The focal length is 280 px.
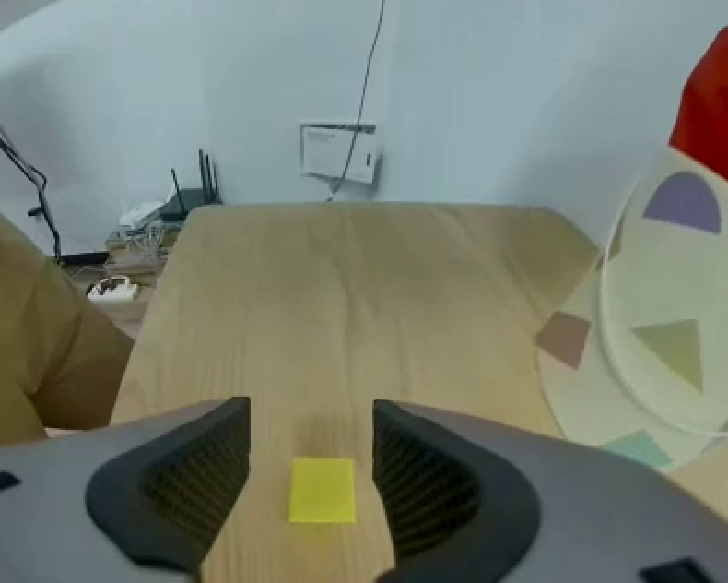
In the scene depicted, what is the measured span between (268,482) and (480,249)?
0.318 meters

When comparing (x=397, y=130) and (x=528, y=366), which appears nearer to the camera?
(x=528, y=366)

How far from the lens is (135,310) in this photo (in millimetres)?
879

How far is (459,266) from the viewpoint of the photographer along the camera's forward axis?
0.306 meters

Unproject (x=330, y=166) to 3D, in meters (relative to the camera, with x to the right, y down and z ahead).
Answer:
(-0.117, -0.477, 1.002)

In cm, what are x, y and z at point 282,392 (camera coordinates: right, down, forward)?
(-5.3, 6.9, 18.0)

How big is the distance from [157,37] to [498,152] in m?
1.166

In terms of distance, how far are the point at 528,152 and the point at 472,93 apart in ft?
0.735

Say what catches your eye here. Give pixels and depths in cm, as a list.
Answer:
- yellow block (321,491): 12.7 cm

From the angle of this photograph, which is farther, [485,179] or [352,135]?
[352,135]

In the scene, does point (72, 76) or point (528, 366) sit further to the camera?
point (72, 76)

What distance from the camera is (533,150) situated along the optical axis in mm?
475

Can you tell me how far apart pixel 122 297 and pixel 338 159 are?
1038 mm

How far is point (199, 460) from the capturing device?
69mm

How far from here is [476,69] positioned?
1.765 ft

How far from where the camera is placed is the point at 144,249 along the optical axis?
883 millimetres

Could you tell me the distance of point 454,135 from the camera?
667 mm

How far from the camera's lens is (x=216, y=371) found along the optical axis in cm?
17.8
